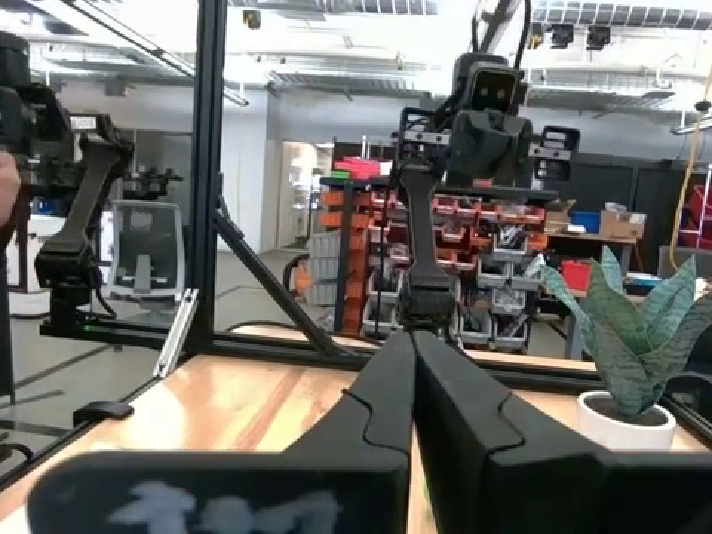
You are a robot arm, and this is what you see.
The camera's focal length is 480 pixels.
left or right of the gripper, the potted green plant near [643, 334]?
Right
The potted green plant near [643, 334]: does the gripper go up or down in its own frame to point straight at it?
Down
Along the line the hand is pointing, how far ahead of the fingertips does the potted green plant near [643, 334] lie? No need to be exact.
31 cm
